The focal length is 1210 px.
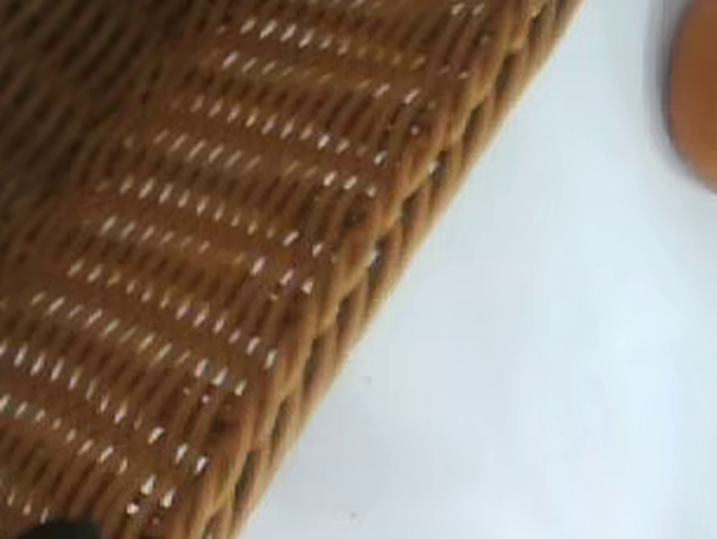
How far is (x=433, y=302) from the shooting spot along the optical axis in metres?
0.374

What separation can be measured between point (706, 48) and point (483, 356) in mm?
133

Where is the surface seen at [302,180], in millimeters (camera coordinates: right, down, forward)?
(-11, -18, 245)

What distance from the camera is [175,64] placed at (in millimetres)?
279

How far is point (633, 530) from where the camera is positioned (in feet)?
1.503

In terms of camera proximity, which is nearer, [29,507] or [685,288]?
[29,507]

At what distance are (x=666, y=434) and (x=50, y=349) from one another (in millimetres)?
283

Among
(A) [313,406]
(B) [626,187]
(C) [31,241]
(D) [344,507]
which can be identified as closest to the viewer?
(A) [313,406]

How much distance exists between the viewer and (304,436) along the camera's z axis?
13.79 inches

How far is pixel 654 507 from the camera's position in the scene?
1.524 feet

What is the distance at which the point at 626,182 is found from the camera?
1.382ft

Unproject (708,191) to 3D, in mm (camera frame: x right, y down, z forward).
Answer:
(132, -29, 453)

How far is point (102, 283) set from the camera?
0.832 feet

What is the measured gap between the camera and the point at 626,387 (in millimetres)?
440

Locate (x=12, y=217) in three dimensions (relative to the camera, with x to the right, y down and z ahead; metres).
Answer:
(-0.072, -0.011, 0.265)

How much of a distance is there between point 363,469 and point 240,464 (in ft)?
0.516

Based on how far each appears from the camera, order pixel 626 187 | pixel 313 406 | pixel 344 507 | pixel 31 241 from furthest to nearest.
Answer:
1. pixel 626 187
2. pixel 344 507
3. pixel 31 241
4. pixel 313 406

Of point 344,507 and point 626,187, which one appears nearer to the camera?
point 344,507

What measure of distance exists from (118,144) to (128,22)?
0.027m

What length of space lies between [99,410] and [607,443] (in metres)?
0.251

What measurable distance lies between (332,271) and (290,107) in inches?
1.97

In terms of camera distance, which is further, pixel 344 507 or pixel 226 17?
pixel 344 507

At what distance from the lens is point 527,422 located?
1.344 ft
